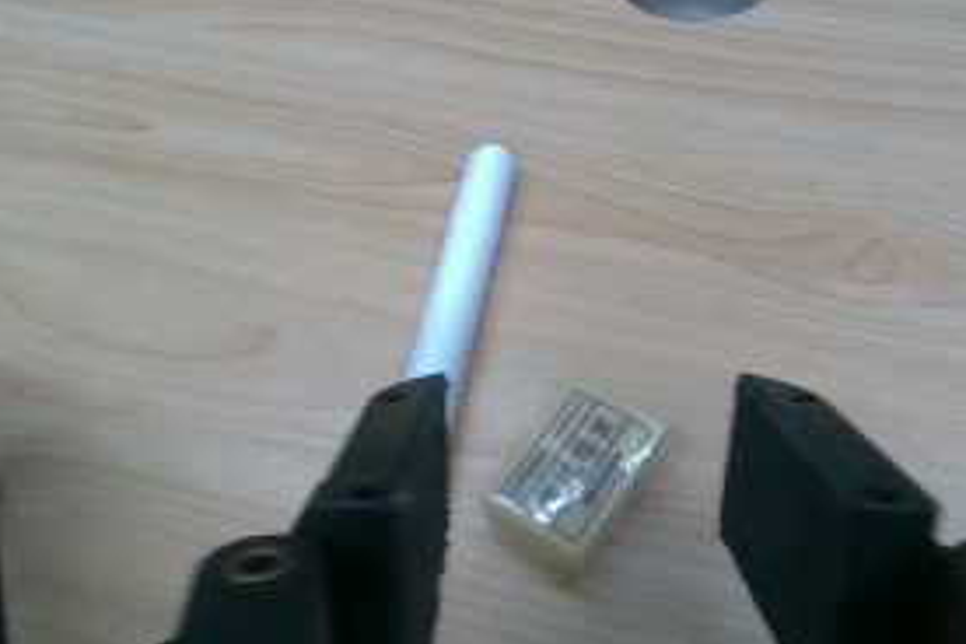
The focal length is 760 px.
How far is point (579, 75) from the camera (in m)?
0.220
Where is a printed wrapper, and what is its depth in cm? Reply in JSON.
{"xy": [575, 474], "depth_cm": 14.3}
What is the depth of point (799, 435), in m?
0.085
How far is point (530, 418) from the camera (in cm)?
16.4
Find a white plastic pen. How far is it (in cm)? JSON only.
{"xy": [456, 285], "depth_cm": 17.1}
